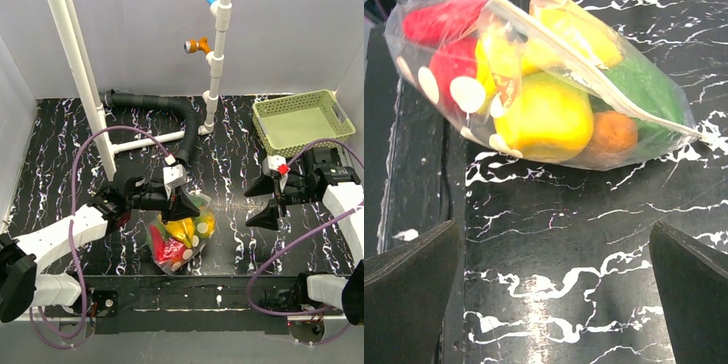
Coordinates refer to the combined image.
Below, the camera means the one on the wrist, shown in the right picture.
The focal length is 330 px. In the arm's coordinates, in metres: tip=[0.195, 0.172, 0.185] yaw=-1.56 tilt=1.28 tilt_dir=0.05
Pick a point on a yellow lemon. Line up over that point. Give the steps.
Yellow lemon: at (547, 117)
Going straight down, the gripper lands at: (581, 278)
Error right in the image ≈ -0.009 m
Error up in the image ≈ 0.087 m
Image right, in the arm's axes = (cos(yaw), sin(yaw)) = (cos(-1.56), sin(-1.56)) = (0.011, -1.000)
Image up, in the arm's axes = (-sin(yaw), cos(yaw)) = (1.000, 0.011)
Move = error right × image right + error up × image up = -0.009 × (0.011, -1.000) + 0.087 × (1.000, 0.011) = (0.087, 0.010) m
Goal = tip + move = (0.195, 0.172) + (0.087, 0.010) = (0.282, 0.182) m
Distance to move = √(0.087² + 0.010²) = 0.088 m
Lined up before the move (within 0.02 m)? 0.088 ≥ 0.02, so no
